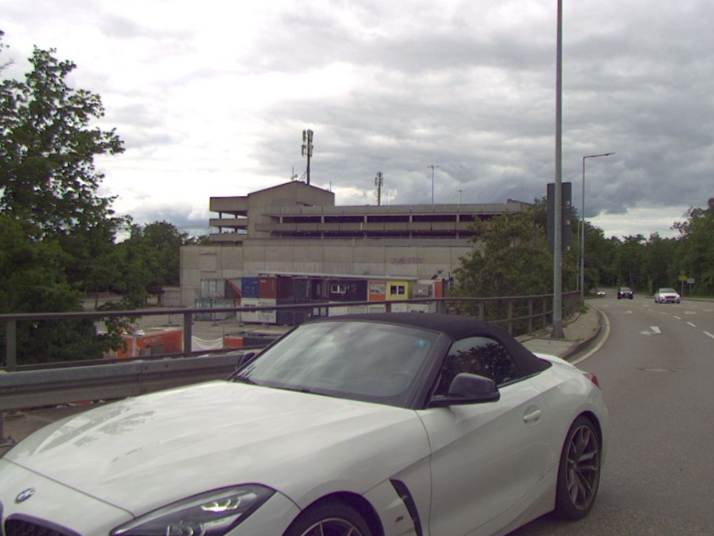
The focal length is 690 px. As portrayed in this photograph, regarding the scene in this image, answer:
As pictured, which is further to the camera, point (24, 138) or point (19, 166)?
point (24, 138)

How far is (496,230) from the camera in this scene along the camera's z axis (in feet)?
122

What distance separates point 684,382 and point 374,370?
24.3 feet

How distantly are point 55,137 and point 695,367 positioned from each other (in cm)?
1674

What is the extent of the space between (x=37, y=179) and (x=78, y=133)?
91.6 inches

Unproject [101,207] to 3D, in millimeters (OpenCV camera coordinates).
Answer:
(-7327, -1680, 19319)

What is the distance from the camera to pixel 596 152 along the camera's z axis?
54.6m

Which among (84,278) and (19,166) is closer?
(19,166)

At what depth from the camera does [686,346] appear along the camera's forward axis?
17.1m

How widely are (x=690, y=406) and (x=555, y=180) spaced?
10334 mm

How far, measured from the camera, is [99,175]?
18499 mm

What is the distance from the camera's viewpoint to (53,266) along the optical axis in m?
17.2

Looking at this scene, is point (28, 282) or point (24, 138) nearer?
point (28, 282)

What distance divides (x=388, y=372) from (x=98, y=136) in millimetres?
16333

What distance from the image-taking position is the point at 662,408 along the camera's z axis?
329 inches

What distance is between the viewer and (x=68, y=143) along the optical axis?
1957cm

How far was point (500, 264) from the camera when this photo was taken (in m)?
36.1

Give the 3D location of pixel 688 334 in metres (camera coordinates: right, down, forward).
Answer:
(9.64, 1.88, 20.99)

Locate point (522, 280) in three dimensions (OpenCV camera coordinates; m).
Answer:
(9.24, 0.70, 39.80)

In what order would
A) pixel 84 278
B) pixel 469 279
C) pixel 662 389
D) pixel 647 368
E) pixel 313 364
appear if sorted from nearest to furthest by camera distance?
pixel 313 364
pixel 662 389
pixel 647 368
pixel 84 278
pixel 469 279

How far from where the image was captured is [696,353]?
15484 mm

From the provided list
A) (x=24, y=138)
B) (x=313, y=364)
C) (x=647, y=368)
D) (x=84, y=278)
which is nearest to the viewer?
(x=313, y=364)

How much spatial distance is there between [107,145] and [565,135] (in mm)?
12312
